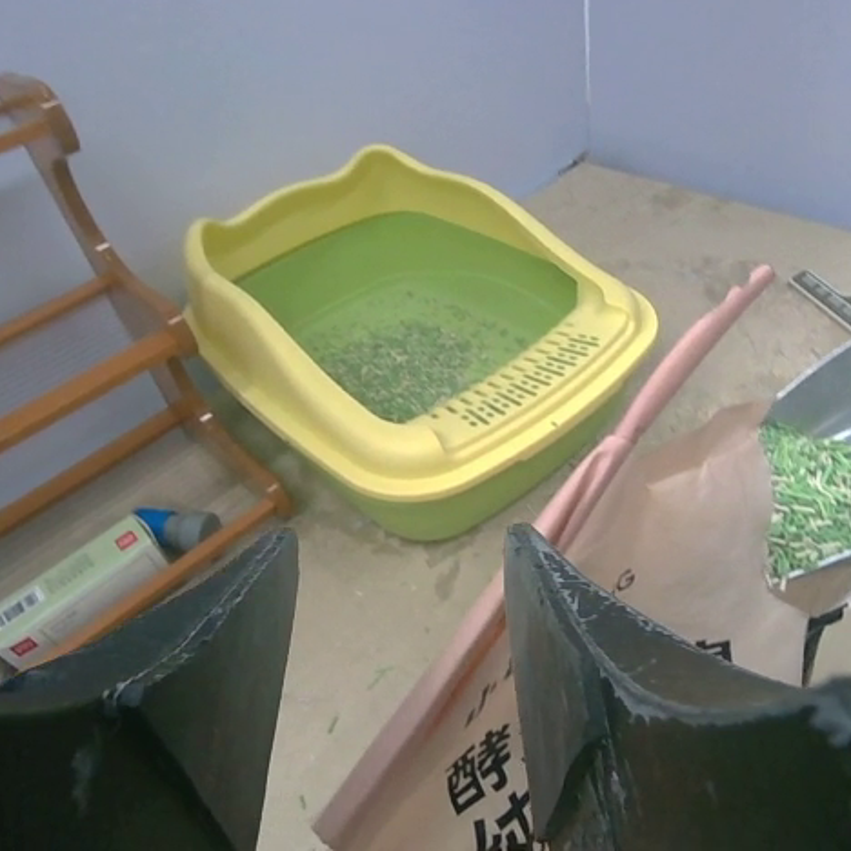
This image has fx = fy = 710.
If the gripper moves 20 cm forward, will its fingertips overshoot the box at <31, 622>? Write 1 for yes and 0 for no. 1
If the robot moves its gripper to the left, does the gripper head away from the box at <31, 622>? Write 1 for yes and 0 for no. 0
